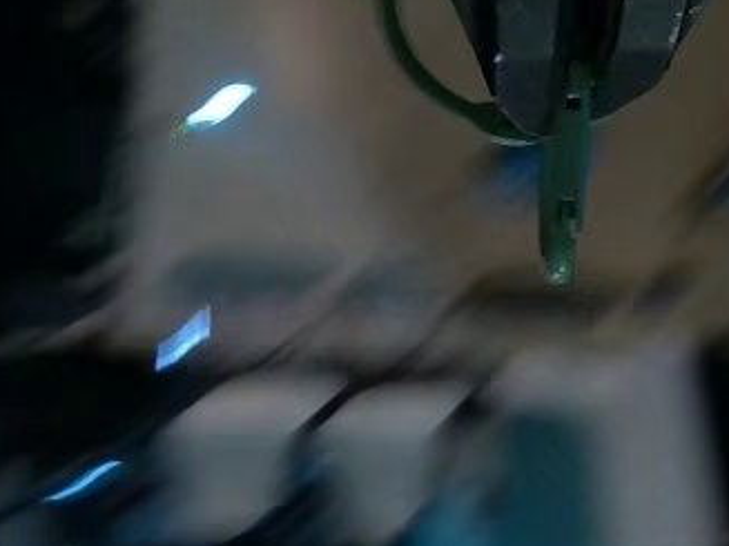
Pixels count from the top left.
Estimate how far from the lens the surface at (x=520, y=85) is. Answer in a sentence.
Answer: In camera coordinates, the surface at (x=520, y=85) has a depth of 3.6 inches.
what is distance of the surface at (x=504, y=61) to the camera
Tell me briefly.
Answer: The surface at (x=504, y=61) is at a depth of 3.4 inches.
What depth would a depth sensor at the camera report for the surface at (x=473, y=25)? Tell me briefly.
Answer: The depth of the surface at (x=473, y=25) is 3.3 inches.
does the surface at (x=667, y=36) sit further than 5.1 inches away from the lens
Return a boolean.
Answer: False
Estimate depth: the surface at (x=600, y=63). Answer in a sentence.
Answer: Measured from the camera, the surface at (x=600, y=63) is 3.3 inches away.
